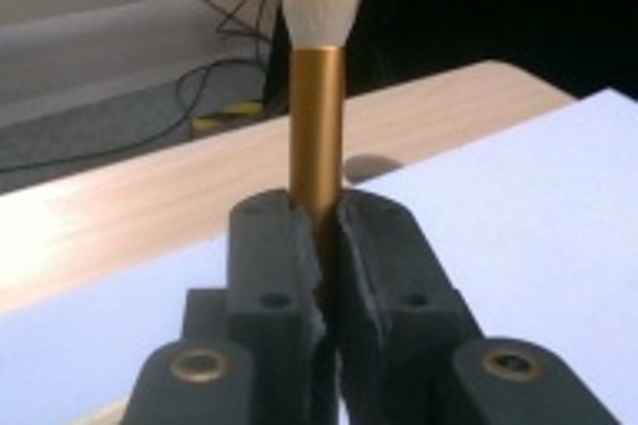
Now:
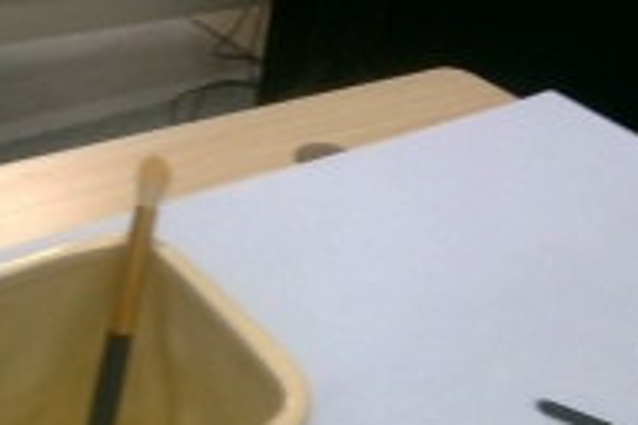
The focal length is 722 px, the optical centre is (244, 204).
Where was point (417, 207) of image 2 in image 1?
[487, 235]
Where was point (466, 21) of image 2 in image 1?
[489, 0]
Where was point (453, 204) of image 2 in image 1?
[526, 229]
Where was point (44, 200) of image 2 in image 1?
[71, 233]
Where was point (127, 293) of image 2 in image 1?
out of view
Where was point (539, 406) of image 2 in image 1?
out of view
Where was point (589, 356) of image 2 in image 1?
out of view
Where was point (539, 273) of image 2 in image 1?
[632, 314]
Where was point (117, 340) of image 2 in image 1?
out of view
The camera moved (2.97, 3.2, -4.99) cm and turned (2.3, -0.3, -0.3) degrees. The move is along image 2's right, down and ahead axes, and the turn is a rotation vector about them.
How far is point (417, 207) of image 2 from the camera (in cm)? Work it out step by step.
Same point in image 1: (487, 235)
Lens distortion: small
Without the rotation = (487, 235) rotated by (-2.3, 0.3, 0.3) degrees = (492, 265)
Shift in x = 492 - 417 = 75 px
Pixels from centre = 492 - 244 = 248 px
Depth = (focal length · move right - pixels from centre · move ahead) / shift = (722 · 2.97 - 248 · (-4.99)) / 75 = (2144.34 - (-1237.52)) / 75 = 3381.86 / 75 = 45.1 cm
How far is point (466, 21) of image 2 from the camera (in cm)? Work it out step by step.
Same point in image 1: (489, 0)
Lens distortion: small
Without the rotation = (489, 0) rotated by (-2.3, 0.3, 0.3) degrees = (492, 32)
Shift in x = 492 - 466 = 26 px
Pixels from centre = 492 - 244 = 248 px
Depth = (focal length · move right - pixels from centre · move ahead) / shift = (722 · 2.97 - 248 · (-4.99)) / 26 = (2144.34 - (-1237.52)) / 26 = 3381.86 / 26 = 130.1 cm
